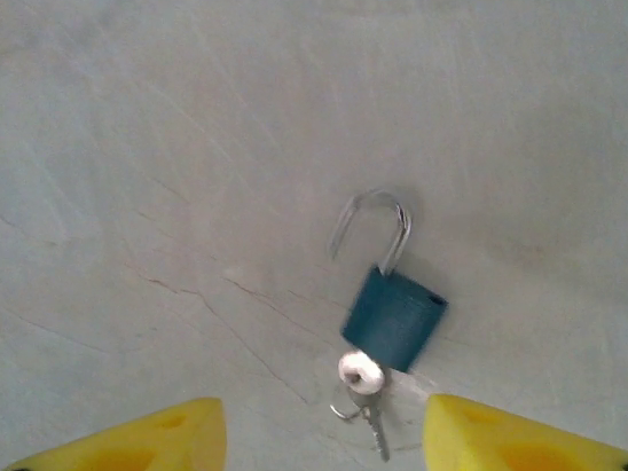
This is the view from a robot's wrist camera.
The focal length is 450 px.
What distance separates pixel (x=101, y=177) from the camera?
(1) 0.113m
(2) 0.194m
2
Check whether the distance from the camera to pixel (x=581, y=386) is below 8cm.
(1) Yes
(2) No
2
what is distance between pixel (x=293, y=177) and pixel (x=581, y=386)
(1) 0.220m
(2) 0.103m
2
